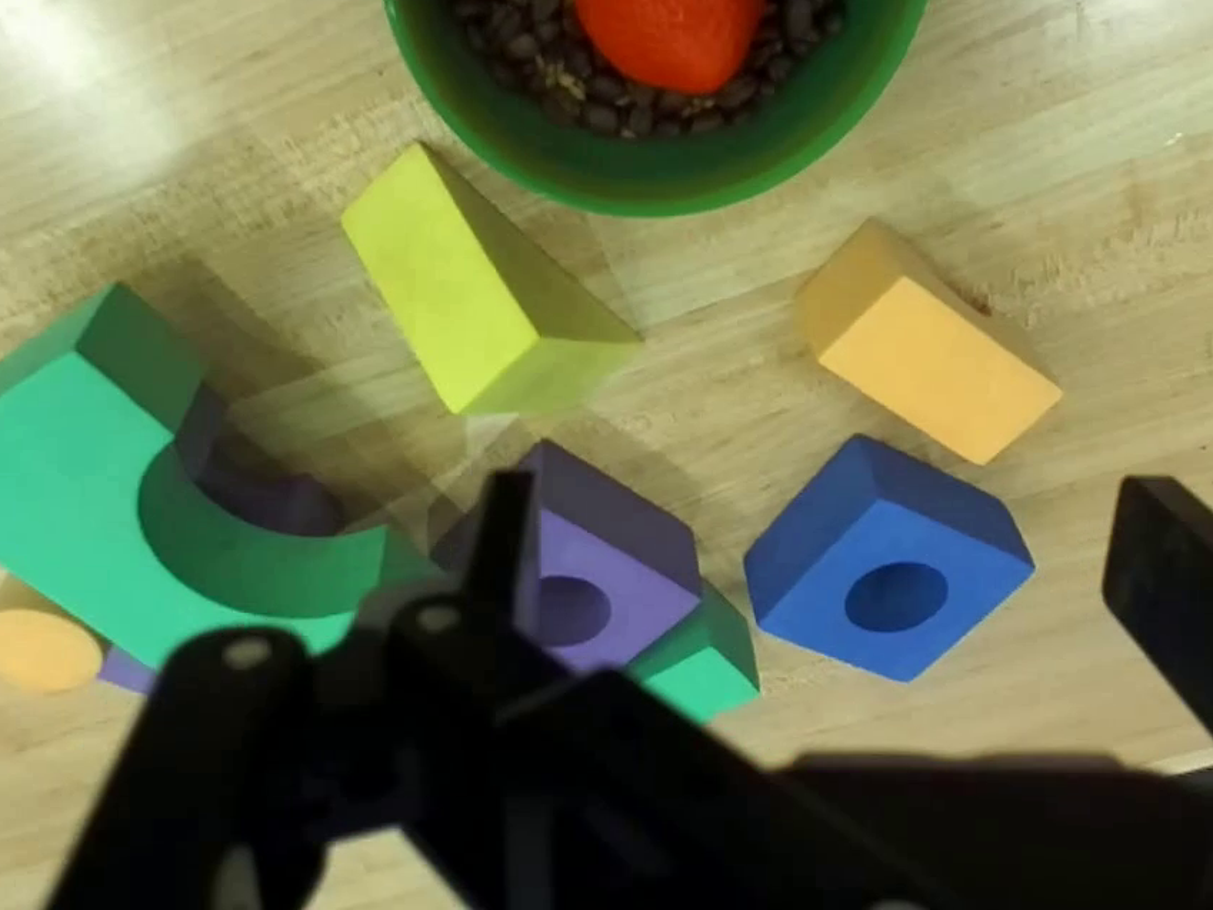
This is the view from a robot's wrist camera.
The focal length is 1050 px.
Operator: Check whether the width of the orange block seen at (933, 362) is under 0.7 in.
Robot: No
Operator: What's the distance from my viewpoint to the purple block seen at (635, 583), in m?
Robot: Somewhere near 0.373 m.
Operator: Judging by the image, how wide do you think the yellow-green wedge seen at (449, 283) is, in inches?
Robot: The yellow-green wedge seen at (449, 283): about 2.1 in.
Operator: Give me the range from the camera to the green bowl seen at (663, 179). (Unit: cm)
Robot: The green bowl seen at (663, 179) sits about 26.7 cm away.
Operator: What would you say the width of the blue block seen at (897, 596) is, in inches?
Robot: My estimate is 3.2 in.
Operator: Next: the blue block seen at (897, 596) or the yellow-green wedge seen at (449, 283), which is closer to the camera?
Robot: Closer: the yellow-green wedge
